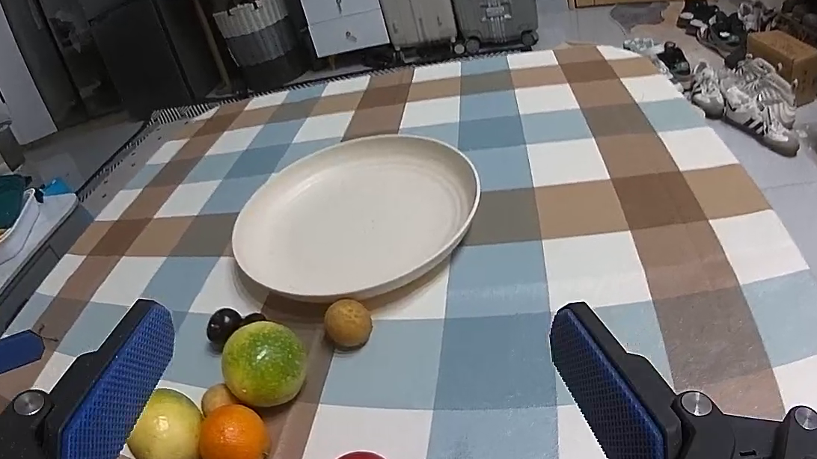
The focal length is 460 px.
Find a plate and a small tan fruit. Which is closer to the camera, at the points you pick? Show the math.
Plate: pixel (371, 213), depth ≈ 37.4 cm
Small tan fruit: pixel (346, 321), depth ≈ 25.9 cm
Compare the depths: 25.9 < 37.4
Answer: small tan fruit
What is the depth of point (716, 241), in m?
0.24
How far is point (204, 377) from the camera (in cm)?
27.3
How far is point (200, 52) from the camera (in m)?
2.26
